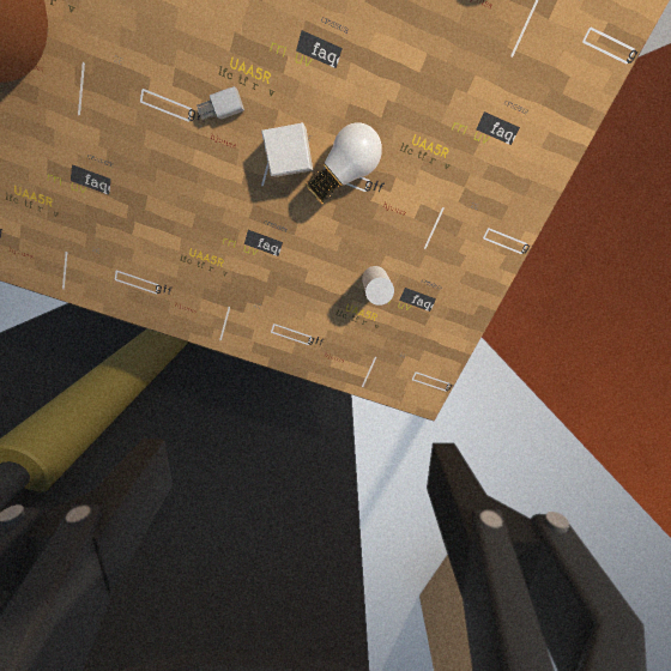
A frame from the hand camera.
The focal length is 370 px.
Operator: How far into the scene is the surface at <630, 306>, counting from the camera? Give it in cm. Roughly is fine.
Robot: Roughly 60 cm from the viewpoint.
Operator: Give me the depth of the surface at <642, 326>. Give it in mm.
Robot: Its depth is about 567 mm.
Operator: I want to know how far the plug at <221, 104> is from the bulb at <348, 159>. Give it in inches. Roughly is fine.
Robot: About 5 in, straight-line.
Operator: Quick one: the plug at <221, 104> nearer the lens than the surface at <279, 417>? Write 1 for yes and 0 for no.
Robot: 1
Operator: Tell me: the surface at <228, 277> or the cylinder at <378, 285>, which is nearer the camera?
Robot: the cylinder at <378, 285>
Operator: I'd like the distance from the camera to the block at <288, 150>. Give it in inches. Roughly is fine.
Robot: It's 13 in away.
